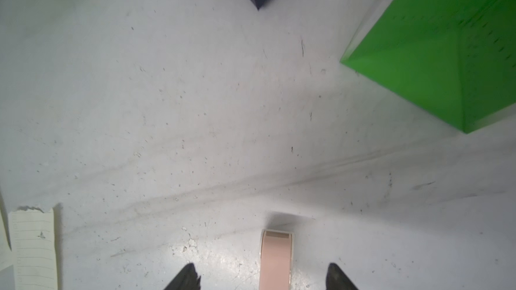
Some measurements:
Prompt: Figure out the distance from the fingertips to the pink stapler located at [275, 279].
a: 25 cm
b: 13 cm
c: 6 cm
Response: c

